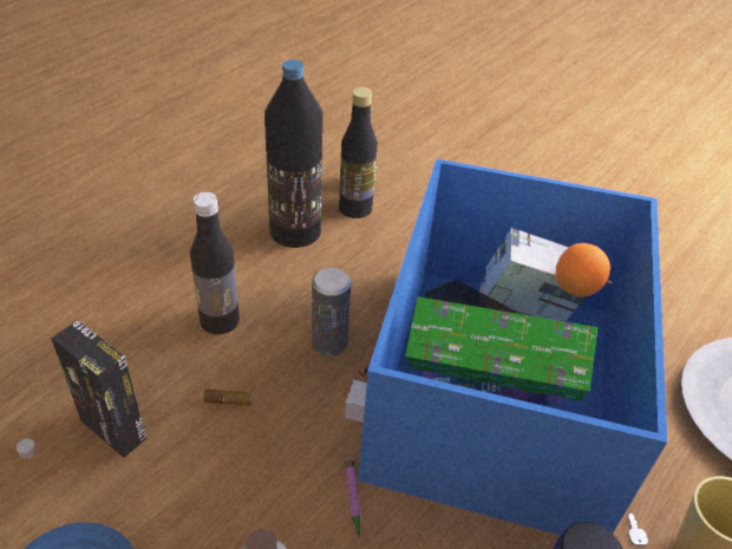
<question>Say the depth of the box located at (x=529, y=278).</question>
<answer>Approximately 100.0 cm.</answer>
<question>The bottle located at (x=213, y=269) from the box located at (x=529, y=278), distance?</question>
<answer>The distance is about 42.4 cm.</answer>
<question>Not the pixel distance, the real one: how far is point (x=416, y=354) from point (x=509, y=299)?</question>
<answer>About 24.3 cm apart.</answer>
<question>Guess how far the bottle located at (x=213, y=269) is from the lens.</question>
<answer>100.4 cm.</answer>
<question>please estimate depth for point (x=219, y=276)</question>
<answer>About 101.6 cm from the camera.</answer>
<question>closer to camera: point (x=603, y=386) or point (x=587, y=490)?</question>
<answer>Closer: point (x=587, y=490)</answer>
